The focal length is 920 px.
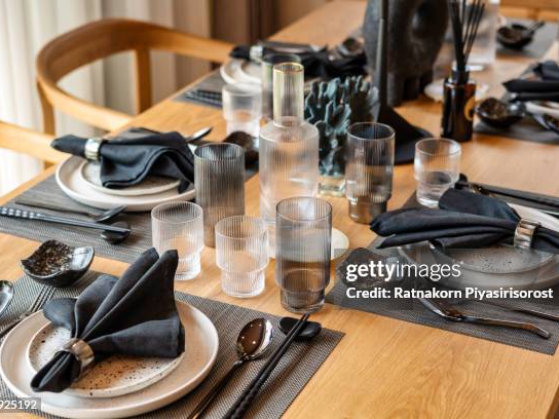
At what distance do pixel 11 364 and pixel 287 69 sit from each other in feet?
1.91

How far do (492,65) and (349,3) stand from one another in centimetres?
68

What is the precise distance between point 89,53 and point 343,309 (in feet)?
4.76

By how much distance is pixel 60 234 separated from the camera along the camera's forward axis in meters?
1.48

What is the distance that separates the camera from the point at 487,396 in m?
1.10

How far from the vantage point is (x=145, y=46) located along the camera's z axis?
2.65m

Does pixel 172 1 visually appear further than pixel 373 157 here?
Yes

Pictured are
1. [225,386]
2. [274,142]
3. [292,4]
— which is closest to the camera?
[225,386]

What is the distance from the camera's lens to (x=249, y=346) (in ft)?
3.88

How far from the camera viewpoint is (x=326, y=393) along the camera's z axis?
111cm

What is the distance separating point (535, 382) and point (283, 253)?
14.3 inches

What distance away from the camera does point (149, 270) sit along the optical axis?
120cm

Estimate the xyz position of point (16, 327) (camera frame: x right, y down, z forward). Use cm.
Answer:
(-33, 15, 117)

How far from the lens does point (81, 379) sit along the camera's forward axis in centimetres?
108

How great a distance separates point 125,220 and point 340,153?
398mm

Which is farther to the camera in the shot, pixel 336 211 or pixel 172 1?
pixel 172 1

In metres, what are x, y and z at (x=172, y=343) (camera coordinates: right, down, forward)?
(-0.13, 0.16, 1.10)

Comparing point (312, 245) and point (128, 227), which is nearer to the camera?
point (312, 245)

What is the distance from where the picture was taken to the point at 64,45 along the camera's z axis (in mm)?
2368

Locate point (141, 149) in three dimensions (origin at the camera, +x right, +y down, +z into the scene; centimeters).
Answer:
(-24, -11, 161)

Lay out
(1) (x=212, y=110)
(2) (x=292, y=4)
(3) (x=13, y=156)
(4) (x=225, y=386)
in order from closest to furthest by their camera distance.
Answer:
(4) (x=225, y=386), (1) (x=212, y=110), (3) (x=13, y=156), (2) (x=292, y=4)

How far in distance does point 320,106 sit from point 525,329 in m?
0.59

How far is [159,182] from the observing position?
1613 millimetres
